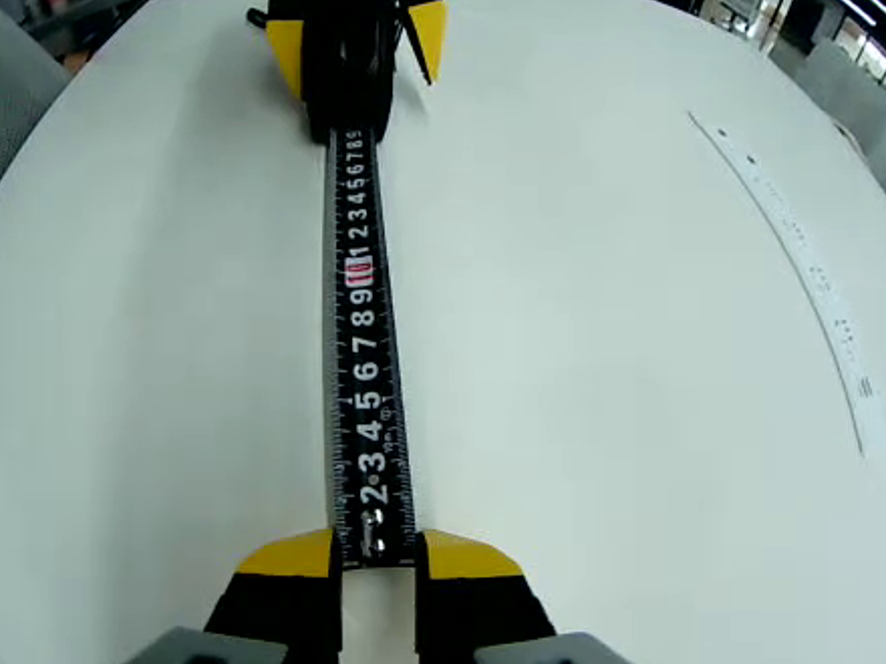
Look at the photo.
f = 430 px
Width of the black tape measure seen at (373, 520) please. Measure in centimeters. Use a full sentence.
A grasp on the black tape measure seen at (373, 520) requires a jaw opening of about 2.2cm.

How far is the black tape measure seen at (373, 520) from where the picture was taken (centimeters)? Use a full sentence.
Looking through the camera, the black tape measure seen at (373, 520) is about 11.6cm away.

